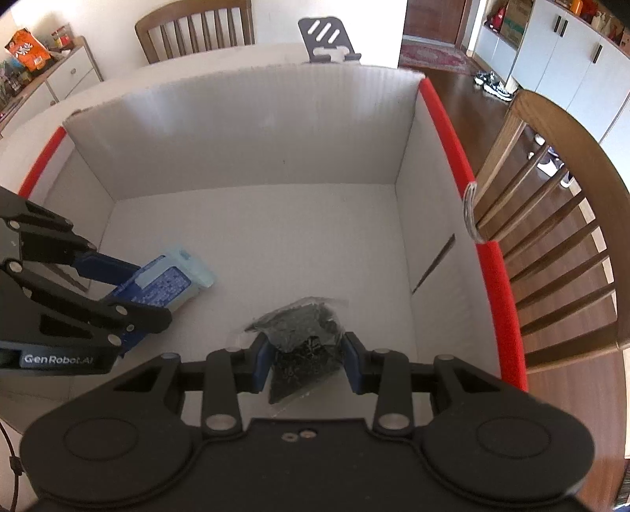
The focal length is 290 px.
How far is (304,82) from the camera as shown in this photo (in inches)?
6.17

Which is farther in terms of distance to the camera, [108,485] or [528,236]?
[528,236]

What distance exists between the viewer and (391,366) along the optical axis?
8.6cm

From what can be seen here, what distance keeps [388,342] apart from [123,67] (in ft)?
4.65

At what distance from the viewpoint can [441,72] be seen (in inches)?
66.41

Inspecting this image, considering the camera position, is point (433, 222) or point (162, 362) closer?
point (162, 362)

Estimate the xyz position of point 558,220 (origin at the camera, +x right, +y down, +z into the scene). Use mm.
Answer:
(440, -88, 375)

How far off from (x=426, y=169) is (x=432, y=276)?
0.06 meters

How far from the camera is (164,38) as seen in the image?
2.478ft

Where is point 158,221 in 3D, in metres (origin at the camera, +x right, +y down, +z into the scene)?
(-0.133, -0.043, 0.233)

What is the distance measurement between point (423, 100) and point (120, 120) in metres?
0.21

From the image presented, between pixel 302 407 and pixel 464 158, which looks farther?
pixel 302 407

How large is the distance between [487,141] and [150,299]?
1.82 m

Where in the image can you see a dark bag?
(303, 339)

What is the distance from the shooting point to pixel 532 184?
1161 mm

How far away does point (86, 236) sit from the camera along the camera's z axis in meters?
0.20

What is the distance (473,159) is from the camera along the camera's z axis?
1.29 meters

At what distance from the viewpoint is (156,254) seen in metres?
0.22
